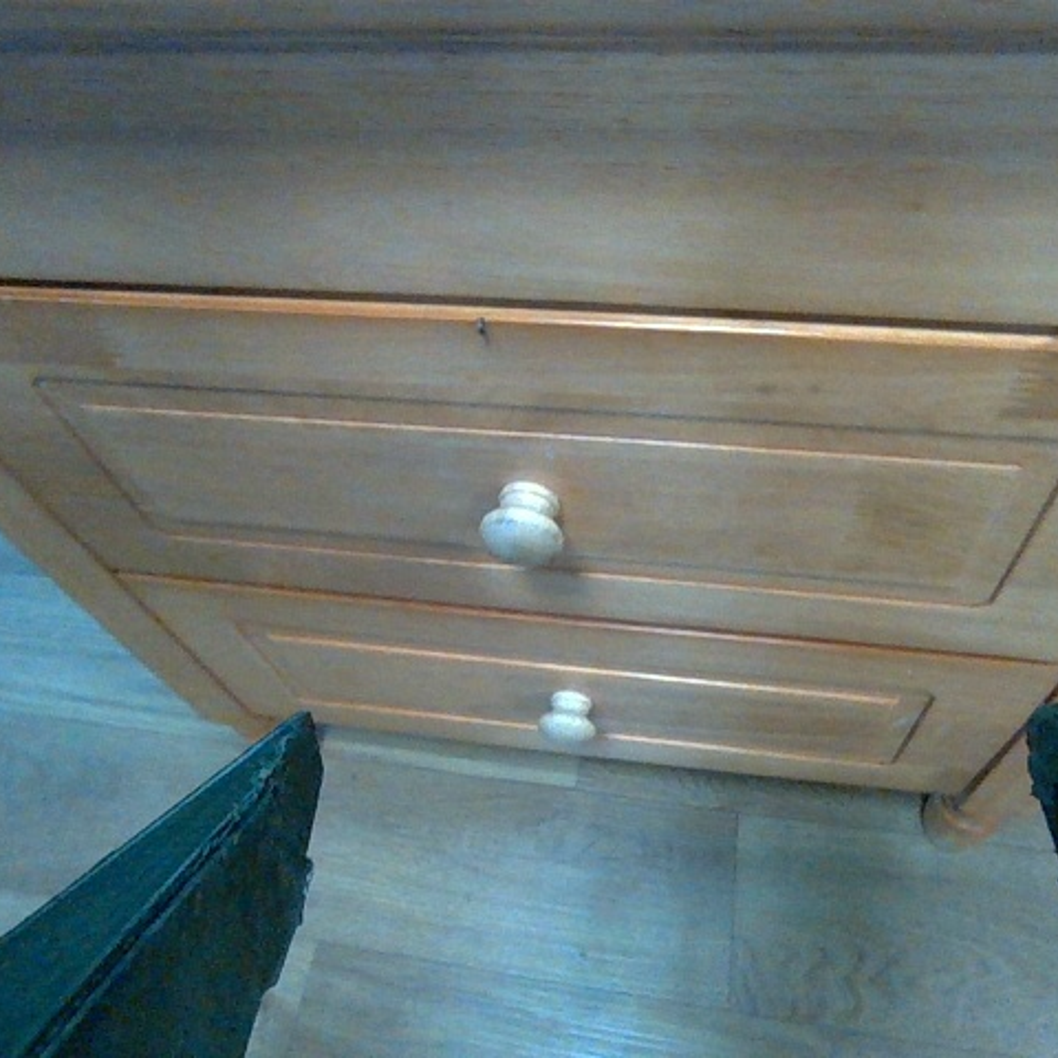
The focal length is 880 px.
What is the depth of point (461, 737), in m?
0.464
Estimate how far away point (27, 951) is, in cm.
6.3
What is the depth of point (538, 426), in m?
0.240
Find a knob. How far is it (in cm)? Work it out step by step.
Pixel: (523, 534)
Endpoints: (522, 481), (522, 565)
Size in the image = 565 - 481 = 84 px
True size ≈ 2.5 cm
Depth = focal length * true size / size in the image = 880 * 2.5 / 84 = 26.2 cm
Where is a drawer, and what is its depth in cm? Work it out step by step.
Pixel: (699, 699)
Endpoints: (192, 650), (1013, 730)
Size in the image = sqrt((1013 - 192)^2 + (730 - 650)^2) = 825 px
True size ≈ 37.0 cm
Depth = focal length * true size / size in the image = 880 * 37.0 / 825 = 39.5 cm
